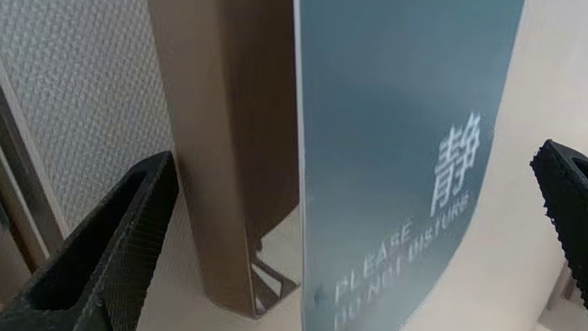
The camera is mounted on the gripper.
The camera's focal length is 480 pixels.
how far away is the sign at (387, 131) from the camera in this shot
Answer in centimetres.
approx. 9.9cm
